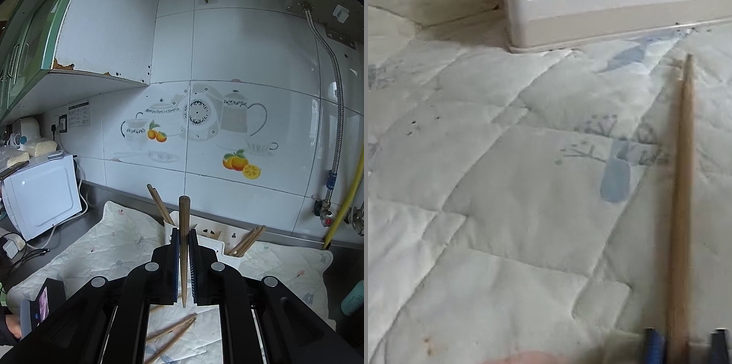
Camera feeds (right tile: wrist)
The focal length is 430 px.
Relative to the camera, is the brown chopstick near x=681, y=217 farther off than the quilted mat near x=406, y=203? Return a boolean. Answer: False
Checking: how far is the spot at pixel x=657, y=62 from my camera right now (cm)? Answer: 25.3 cm.
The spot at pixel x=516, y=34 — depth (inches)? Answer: 11.3 in.
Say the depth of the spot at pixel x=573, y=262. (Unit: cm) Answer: 14.9 cm.
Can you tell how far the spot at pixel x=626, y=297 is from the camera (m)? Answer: 0.134 m.
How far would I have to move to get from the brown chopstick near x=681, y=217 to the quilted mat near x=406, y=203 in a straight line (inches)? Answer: 4.8 in.
